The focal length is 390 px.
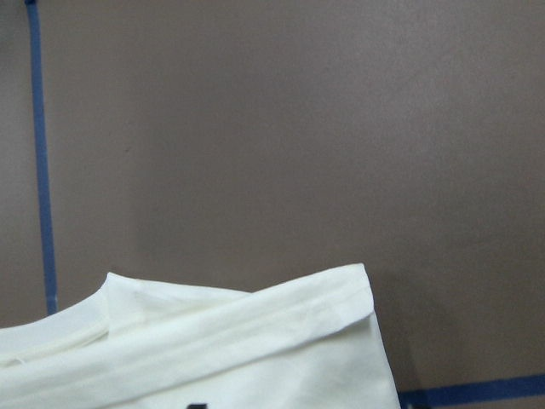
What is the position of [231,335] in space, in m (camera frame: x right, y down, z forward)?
(-0.025, 0.079, 0.235)

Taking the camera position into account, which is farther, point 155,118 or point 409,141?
point 155,118

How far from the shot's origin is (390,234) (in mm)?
227

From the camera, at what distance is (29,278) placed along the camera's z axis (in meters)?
0.287

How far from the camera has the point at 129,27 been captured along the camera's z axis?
302 mm

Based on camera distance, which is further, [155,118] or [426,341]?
[155,118]

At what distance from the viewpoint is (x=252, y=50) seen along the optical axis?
27.1 cm

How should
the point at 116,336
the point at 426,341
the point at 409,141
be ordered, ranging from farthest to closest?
the point at 116,336 > the point at 409,141 > the point at 426,341

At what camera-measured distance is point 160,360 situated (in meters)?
0.245

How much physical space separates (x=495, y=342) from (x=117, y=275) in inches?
9.14

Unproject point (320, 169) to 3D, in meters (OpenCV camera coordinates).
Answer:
(0.029, -0.021, 0.244)

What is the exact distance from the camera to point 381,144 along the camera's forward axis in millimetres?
237

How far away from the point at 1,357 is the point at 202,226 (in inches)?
6.92

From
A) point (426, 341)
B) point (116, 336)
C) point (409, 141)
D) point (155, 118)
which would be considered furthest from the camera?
point (155, 118)

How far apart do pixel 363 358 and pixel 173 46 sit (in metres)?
0.245

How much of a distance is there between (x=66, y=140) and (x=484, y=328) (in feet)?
1.004

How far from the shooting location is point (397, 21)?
24.7cm

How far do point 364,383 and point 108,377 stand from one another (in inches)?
6.35

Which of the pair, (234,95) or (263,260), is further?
(234,95)

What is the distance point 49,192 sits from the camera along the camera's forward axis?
0.970 ft

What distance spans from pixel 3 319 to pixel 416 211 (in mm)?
297

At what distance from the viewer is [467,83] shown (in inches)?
9.05

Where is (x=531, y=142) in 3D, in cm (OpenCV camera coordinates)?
(14.2, -3.3, 21.6)
